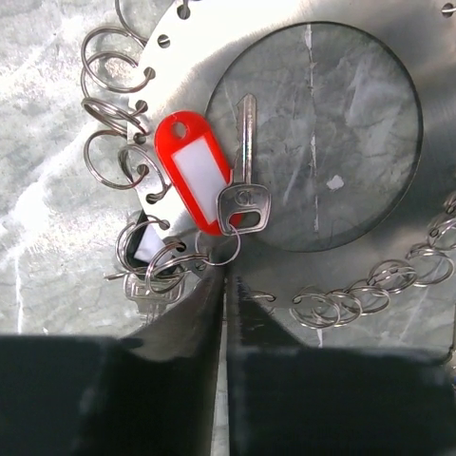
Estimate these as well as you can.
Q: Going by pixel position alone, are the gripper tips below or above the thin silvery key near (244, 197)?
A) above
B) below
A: B)
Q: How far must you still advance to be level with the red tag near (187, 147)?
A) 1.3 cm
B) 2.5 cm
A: B)
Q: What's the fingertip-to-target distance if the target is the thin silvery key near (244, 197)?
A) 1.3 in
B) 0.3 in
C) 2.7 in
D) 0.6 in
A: A)
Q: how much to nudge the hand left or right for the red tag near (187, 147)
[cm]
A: 1.3 cm left
